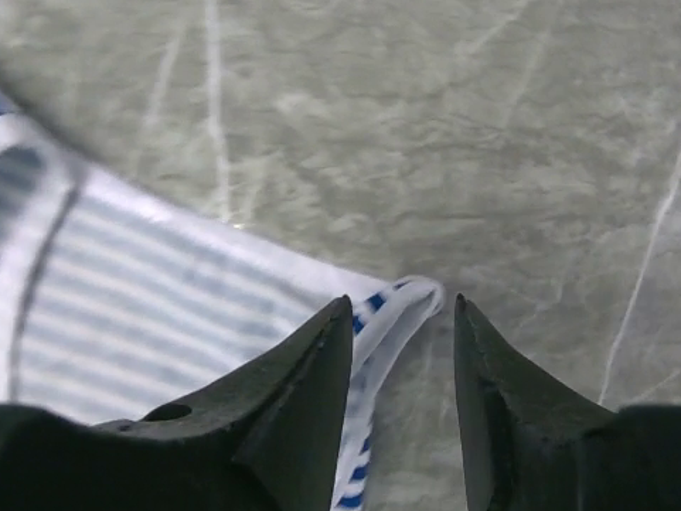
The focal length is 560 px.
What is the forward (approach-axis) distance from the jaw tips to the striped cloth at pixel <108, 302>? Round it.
~0.03 meters.
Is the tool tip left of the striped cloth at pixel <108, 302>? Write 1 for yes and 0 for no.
0
